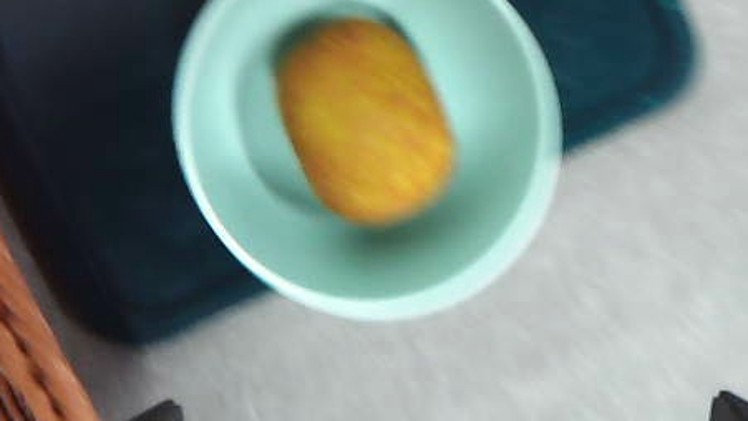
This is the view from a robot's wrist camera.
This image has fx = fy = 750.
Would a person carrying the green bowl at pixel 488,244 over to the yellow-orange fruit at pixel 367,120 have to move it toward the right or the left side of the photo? left
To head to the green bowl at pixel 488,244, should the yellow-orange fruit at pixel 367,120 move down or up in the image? down
